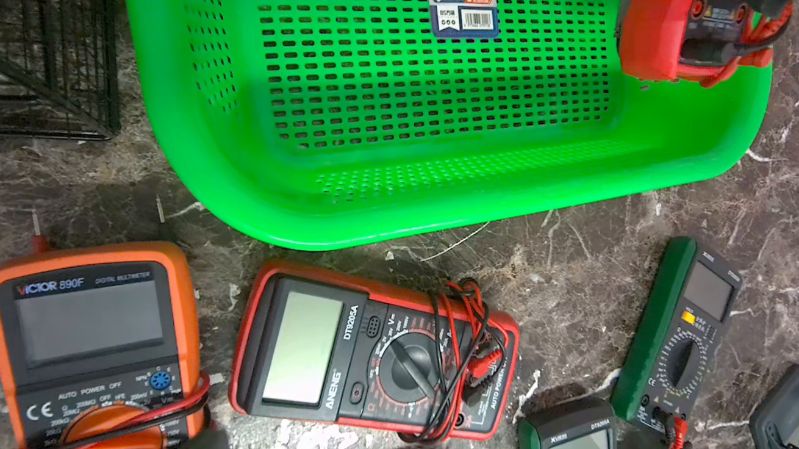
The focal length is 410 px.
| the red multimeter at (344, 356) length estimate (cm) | 18.4 |
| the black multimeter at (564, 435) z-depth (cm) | 32.9 |
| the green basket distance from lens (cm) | 26.4 |
